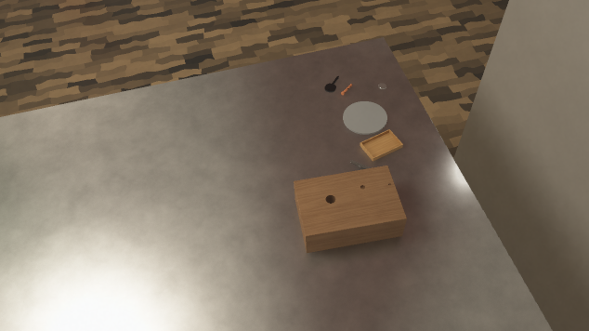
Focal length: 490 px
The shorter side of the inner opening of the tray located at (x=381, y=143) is 4.5 cm.
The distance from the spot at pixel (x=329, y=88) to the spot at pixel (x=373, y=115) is 12.7 cm.
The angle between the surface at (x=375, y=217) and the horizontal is 0°.
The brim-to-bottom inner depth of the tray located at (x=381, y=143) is 0.8 cm.
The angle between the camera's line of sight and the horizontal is 52°.
